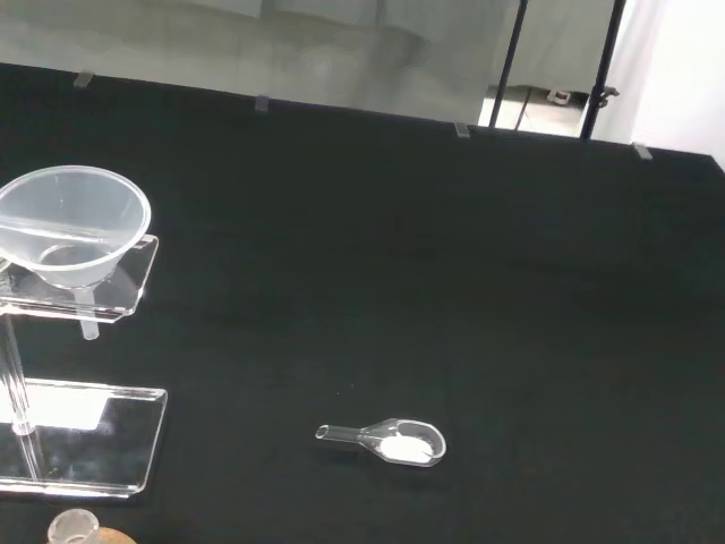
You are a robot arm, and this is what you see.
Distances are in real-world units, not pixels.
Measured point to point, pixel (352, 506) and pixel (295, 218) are 37.1 cm apart.
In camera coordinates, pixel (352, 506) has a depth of 53.3 cm.
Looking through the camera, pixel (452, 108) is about 137.6 cm away.
